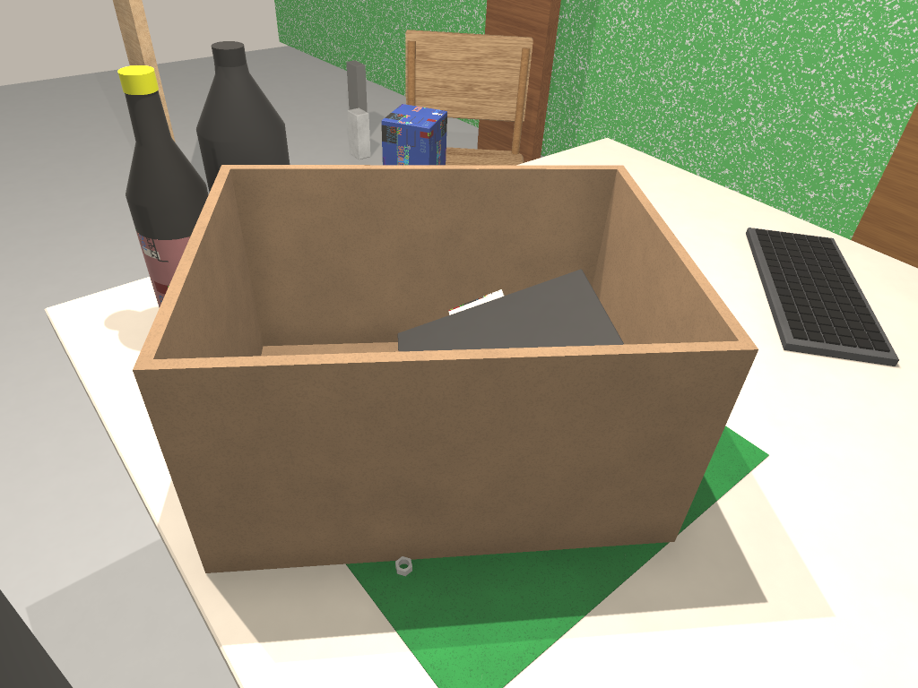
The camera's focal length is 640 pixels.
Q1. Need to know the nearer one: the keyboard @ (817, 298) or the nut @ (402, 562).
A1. the nut

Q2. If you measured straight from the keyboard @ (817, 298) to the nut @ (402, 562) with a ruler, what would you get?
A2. 66 cm

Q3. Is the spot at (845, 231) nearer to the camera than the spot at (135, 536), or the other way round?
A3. the spot at (135, 536)

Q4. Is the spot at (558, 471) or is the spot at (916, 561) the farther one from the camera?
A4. the spot at (916, 561)

